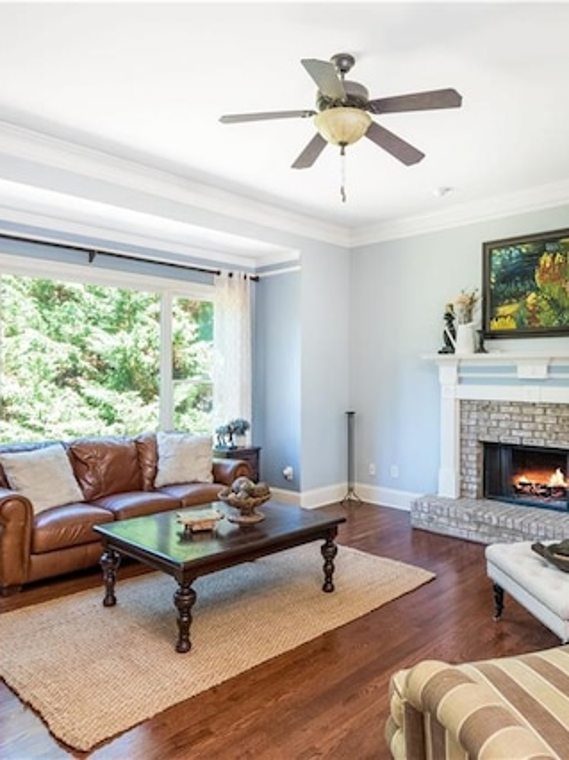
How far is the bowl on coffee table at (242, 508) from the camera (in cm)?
331.4
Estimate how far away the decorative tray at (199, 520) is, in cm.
313.7
